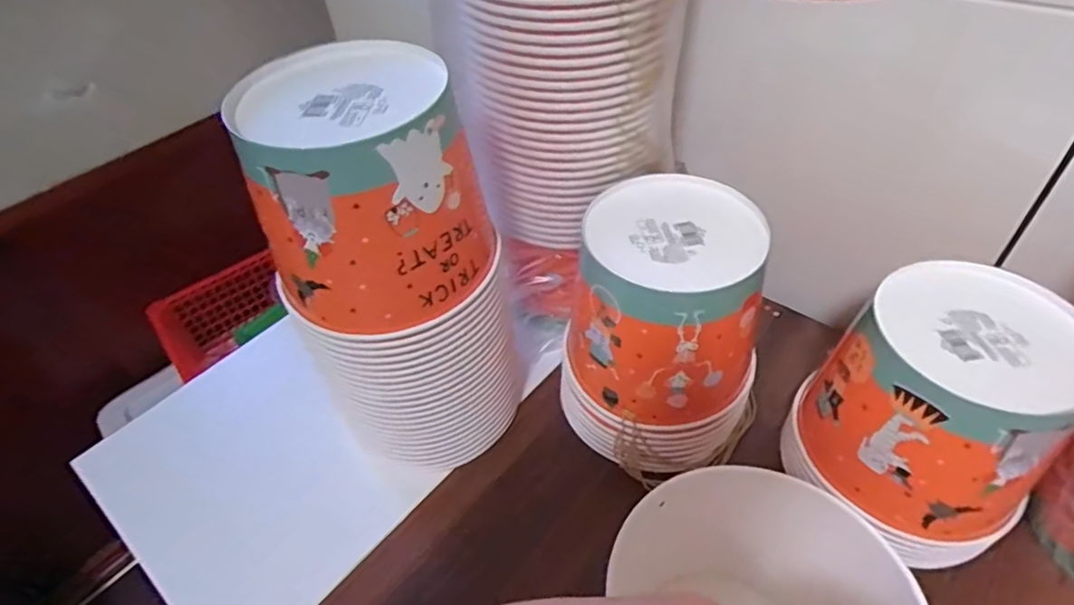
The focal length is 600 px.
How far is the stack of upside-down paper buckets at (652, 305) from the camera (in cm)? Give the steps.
Edges: (681, 175), (646, 473)
Actual size ≈ 23.7 cm
Apparent size = sqrt((681 - 646)^2 + (473 - 175)^2) = 300 px
Depth = focal length * actual size / apparent size = 600 * 23.7 / 300 = 47.4 cm
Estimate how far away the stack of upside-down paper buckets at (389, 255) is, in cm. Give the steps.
Edges: (318, 46), (454, 467)
Actual size ≈ 33.2 cm
Apparent size = sqrt((454 - 318)^2 + (467 - 46)^2) = 442 px
Depth = focal length * actual size / apparent size = 600 * 33.2 / 442 = 45.1 cm
